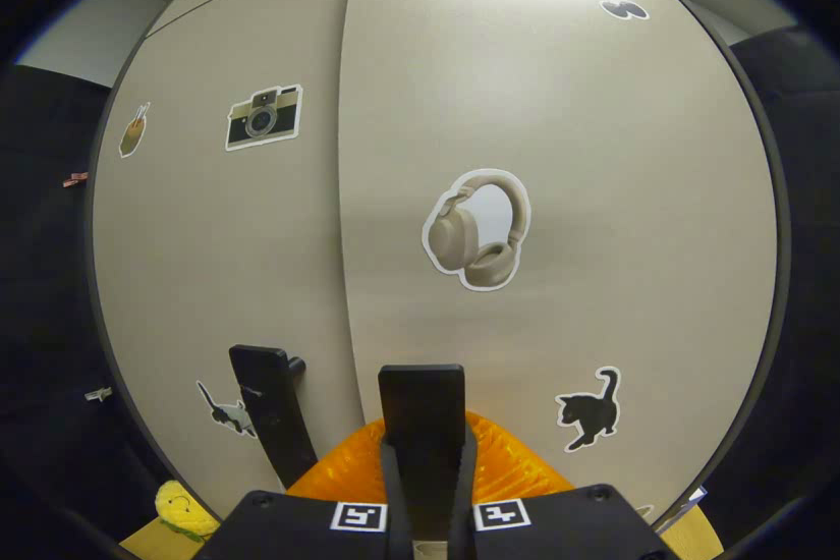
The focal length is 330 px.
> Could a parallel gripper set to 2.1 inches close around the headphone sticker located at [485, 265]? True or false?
true
